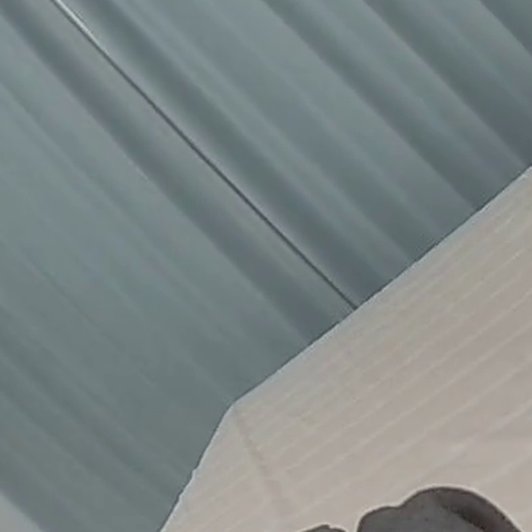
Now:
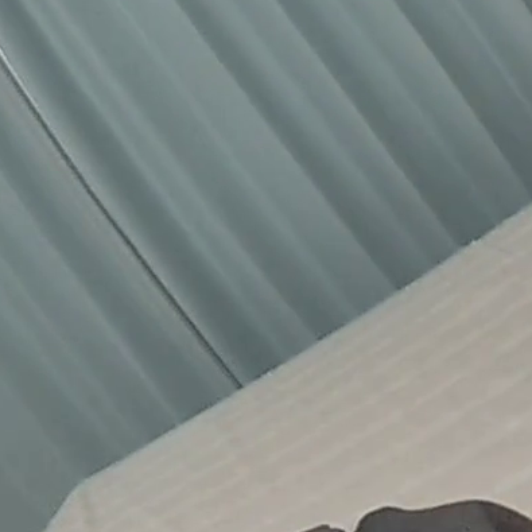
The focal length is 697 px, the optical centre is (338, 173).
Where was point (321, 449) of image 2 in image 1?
[412, 349]
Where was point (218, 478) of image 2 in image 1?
[339, 382]
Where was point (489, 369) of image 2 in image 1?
[528, 276]
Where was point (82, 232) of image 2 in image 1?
[204, 196]
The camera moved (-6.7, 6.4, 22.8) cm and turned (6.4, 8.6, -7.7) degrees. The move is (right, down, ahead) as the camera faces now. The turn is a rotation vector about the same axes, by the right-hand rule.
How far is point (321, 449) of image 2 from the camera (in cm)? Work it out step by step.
In image 1: (412, 349)
Lens distortion: too large to triangulate
Depth ≈ 79.7 cm
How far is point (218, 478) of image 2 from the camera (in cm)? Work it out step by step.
In image 1: (339, 382)
Lens distortion: too large to triangulate
Depth ≈ 90.2 cm
